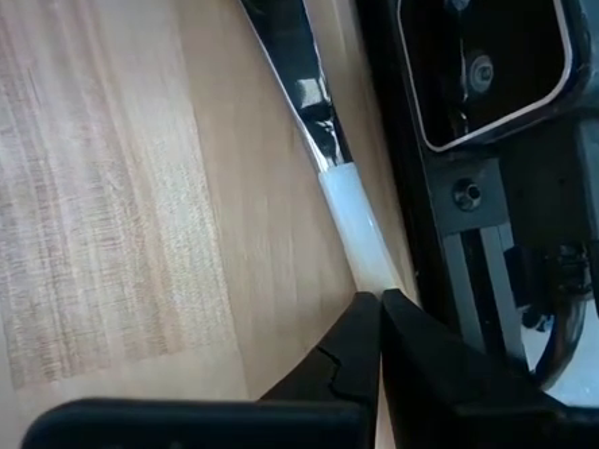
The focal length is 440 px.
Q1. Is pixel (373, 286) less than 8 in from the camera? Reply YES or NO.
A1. YES.

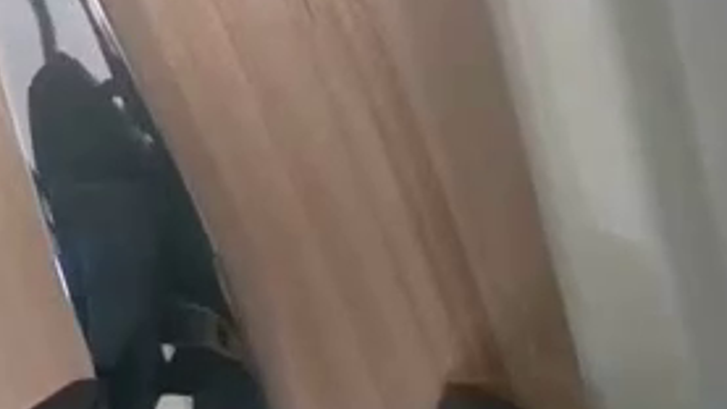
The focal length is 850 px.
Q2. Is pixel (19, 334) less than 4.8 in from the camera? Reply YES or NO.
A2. YES.

